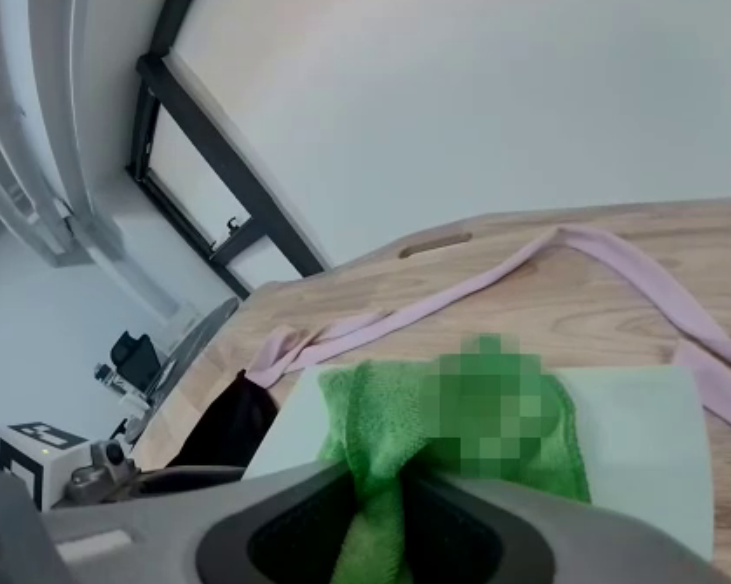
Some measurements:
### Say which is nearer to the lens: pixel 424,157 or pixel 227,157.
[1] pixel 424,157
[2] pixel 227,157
[1] pixel 424,157

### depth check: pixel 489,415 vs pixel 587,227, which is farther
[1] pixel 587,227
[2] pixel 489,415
[1] pixel 587,227

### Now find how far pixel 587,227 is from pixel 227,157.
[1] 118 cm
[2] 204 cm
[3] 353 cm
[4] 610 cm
[1] 118 cm

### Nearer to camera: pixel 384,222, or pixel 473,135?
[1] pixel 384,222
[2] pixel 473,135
[2] pixel 473,135

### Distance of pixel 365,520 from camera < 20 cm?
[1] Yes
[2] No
[1] Yes

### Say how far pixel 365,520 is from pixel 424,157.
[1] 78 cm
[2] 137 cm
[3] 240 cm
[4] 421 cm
[1] 78 cm

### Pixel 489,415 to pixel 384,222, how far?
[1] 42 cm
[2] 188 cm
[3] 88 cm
[3] 88 cm

